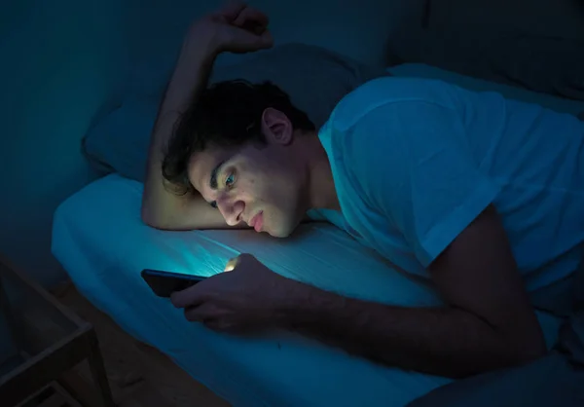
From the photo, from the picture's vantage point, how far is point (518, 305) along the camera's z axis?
0.77 meters

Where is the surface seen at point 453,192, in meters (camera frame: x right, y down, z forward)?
(0.23, -0.02, 0.77)

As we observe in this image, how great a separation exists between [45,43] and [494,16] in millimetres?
1780

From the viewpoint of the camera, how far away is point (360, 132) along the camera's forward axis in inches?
33.6

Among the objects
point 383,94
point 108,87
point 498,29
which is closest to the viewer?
point 383,94

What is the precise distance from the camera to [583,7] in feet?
6.59

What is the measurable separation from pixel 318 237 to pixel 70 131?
69 centimetres

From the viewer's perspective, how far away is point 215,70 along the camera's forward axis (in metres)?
1.43

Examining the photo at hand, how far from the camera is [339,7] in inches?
74.0

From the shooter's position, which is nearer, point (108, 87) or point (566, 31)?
point (108, 87)

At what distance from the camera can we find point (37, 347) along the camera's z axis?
1.32 meters

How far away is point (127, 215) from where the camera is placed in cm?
125

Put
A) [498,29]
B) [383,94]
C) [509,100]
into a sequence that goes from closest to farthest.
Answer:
[383,94] → [509,100] → [498,29]

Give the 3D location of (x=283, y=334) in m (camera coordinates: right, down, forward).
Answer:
(-0.01, 0.23, 0.94)

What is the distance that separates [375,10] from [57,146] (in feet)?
4.33

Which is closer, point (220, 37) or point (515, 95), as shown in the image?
point (220, 37)

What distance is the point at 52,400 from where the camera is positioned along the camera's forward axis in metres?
1.22

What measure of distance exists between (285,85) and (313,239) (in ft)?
1.44

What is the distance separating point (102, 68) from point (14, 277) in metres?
0.56

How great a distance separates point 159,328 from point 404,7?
174cm

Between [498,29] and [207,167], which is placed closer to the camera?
[207,167]

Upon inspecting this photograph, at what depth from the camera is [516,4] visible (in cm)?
215

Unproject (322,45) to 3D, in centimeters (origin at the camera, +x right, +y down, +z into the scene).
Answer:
(11, -56, 187)
